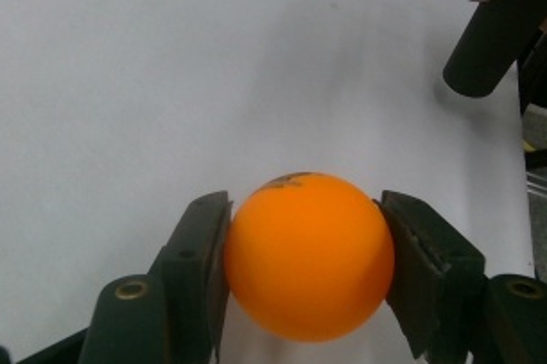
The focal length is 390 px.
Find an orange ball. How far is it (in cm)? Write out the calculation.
Position in the image: (307, 242)
Edges: (251, 198), (368, 315)
Size in pixels = sqrt((368 - 251)^2 + (315 - 198)^2) = 165 px
Actual size ≈ 3.2 cm
Distance = focal length * actual size / size in pixels = 390 * 3.2 / 165 = 7.6 cm
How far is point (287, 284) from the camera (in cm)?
7.1
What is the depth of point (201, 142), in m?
0.150
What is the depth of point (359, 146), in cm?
16.6
